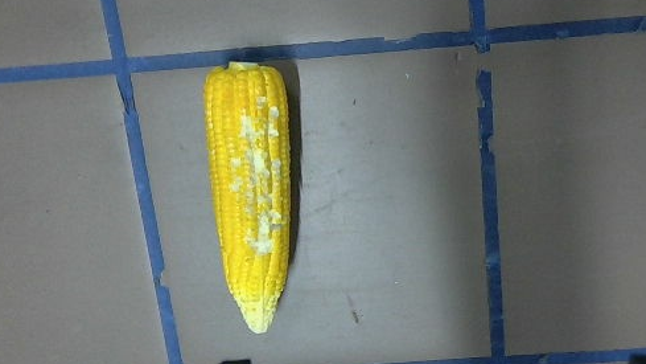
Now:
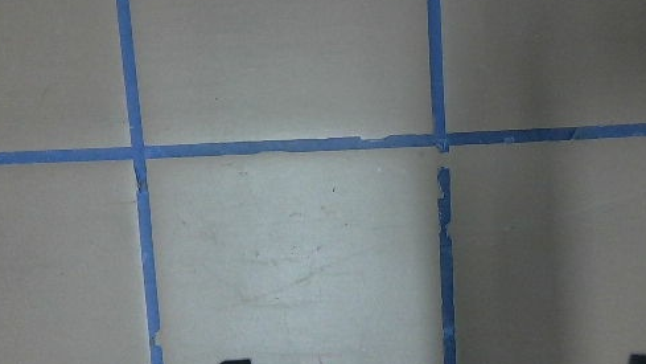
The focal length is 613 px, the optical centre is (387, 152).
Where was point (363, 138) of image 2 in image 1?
[387, 39]
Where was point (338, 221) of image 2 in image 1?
[362, 139]
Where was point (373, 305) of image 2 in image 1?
[405, 233]
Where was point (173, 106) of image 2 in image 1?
[158, 9]
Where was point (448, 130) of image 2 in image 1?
[488, 25]
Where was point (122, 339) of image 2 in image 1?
[123, 281]
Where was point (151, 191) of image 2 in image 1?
[140, 112]
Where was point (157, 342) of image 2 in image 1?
[163, 282]
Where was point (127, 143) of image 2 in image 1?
[106, 55]
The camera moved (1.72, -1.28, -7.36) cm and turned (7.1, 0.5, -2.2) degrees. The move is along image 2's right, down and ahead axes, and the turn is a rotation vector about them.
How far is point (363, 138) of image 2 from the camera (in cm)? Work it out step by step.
Match in image 1: (387, 39)
Lens distortion: small
Corrected for the turn = (387, 39) rotated by (-7.1, -0.5, 2.2) degrees = (385, 116)
Disparity in x = 385 - 363 = 22 px
Pixels from centre = 385 - 387 = -2 px
Depth = (focal length * move right - pixels from centre * move ahead) / disparity = (613 * 1.72 - (-2) * (-7.36)) / 22 = (1054.36 - 14.72) / 22 = 1039.64 / 22 = 47.3 cm
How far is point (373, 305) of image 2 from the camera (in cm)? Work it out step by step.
Match in image 1: (405, 233)
Lens distortion: small
Corrected for the turn = (405, 233) rotated by (-7.1, -0.5, 2.2) degrees = (395, 312)
Disparity in x = 395 - 373 = 22 px
Pixels from centre = 395 - 387 = 8 px
Depth = (focal length * move right - pixels from centre * move ahead) / disparity = (613 * 1.72 - 8 * (-7.36)) / 22 = (1054.36 - (-58.88)) / 22 = 1113.24 / 22 = 50.6 cm
